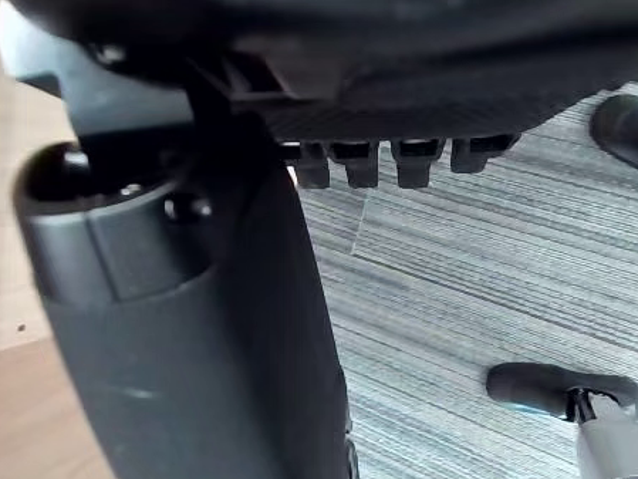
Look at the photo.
Operator: What's the camera depth reading for the point at column 328, row 377? Report lengths in cm. Reply in plain English.
Robot: Maybe 7.3 centimetres.
Operator: Estimate depth: the point at column 540, row 263. Report lengths in cm. Reply in plain English.
Robot: Roughly 55.5 centimetres from the viewpoint.
Operator: Pick the farther one: the point at column 272, row 120 or the point at column 604, row 296. Reply in plain English.
Robot: The point at column 604, row 296 lies farther out.
Operator: Tell me whether the point at column 569, row 229 is closer to the camera than the point at column 417, row 398. (Y/N)
Robot: Y.
Operator: What distance separates the point at column 355, row 206 from the camera? Report lengths in cm. Reply in plain English.
Robot: The point at column 355, row 206 sits about 65.9 centimetres away.
Operator: Between the point at column 355, row 206 and the point at column 272, row 120, what's the distance? Report lengths in cm. Reply in plain English.
Robot: Estimated: 59.3 centimetres.
